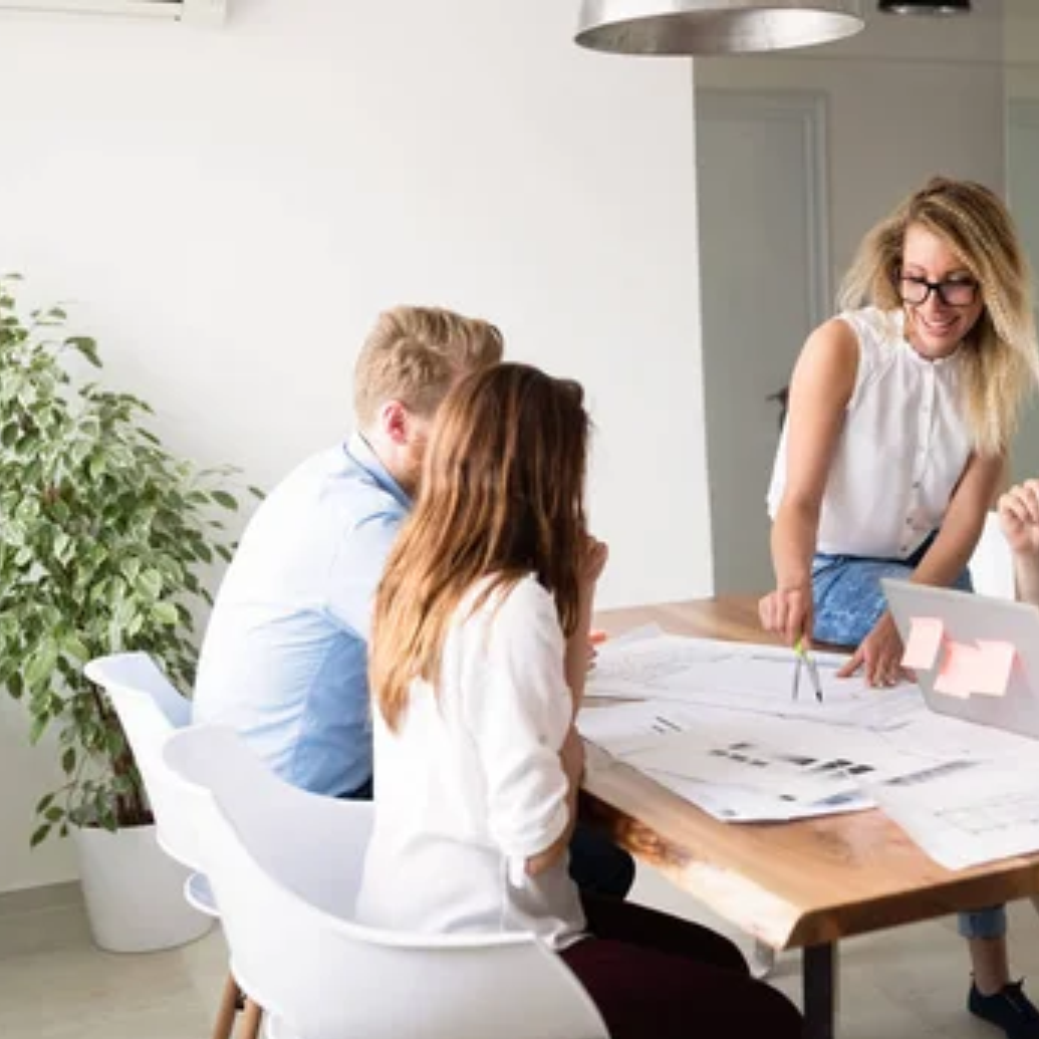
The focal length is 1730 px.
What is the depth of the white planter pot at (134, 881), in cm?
357.2
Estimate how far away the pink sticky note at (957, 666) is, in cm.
213.5
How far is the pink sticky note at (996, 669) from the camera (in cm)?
207.4
